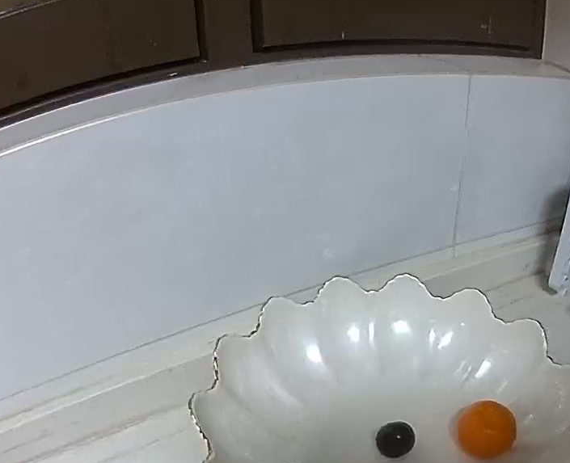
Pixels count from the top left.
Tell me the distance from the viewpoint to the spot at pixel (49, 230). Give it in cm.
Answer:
32.2 centimeters
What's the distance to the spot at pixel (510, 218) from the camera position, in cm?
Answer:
52.6 centimeters
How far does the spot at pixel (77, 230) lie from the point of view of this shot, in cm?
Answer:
33.1 centimeters
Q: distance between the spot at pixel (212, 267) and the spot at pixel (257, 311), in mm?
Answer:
63 millimeters
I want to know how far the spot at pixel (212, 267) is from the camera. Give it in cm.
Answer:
39.3 centimeters
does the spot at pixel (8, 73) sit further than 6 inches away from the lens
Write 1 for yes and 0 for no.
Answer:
1
